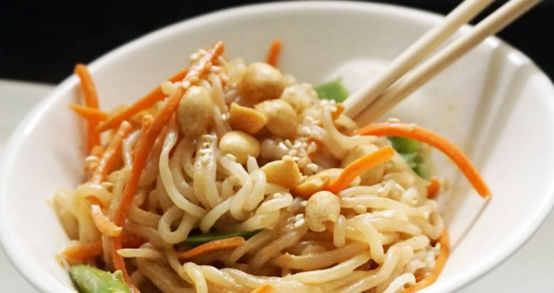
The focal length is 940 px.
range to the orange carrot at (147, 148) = 26 centimetres
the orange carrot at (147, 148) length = 7 centimetres
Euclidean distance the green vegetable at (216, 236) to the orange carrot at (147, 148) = 3 centimetres
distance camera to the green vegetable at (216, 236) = 25 centimetres
